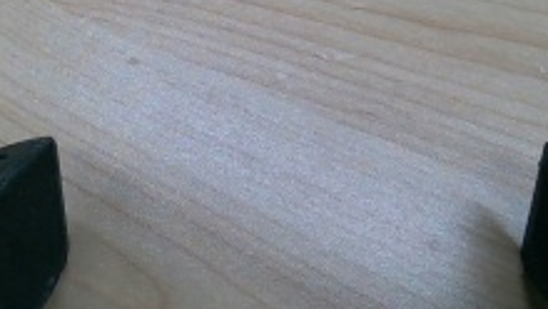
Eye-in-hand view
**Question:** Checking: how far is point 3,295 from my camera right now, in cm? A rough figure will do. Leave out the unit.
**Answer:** 7

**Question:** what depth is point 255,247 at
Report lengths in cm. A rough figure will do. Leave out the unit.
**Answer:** 10

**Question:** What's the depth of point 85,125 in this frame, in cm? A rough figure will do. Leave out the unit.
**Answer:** 11

